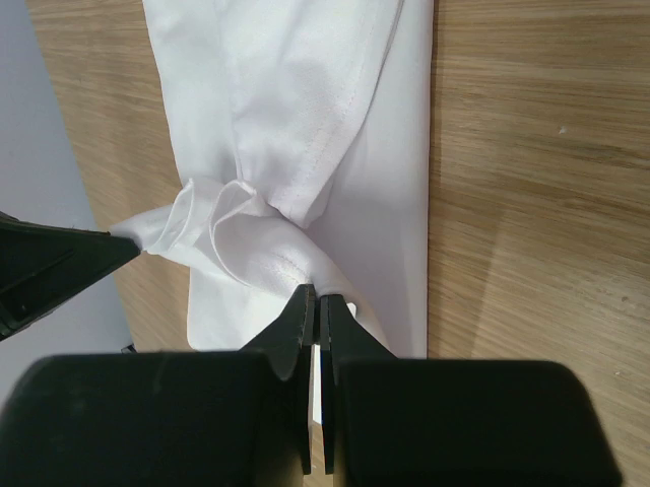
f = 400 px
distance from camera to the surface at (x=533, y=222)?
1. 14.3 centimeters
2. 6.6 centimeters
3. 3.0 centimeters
1.
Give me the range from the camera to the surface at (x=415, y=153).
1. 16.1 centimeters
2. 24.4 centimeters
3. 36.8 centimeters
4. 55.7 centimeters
1.
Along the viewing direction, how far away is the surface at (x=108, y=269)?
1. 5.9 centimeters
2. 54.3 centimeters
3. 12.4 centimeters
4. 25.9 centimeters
4.
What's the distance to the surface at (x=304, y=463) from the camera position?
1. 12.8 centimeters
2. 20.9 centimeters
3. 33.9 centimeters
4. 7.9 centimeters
4.
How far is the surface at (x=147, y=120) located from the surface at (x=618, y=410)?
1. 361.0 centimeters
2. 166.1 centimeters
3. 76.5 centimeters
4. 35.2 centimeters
4.
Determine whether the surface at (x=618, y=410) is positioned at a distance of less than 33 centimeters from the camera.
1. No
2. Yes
2.
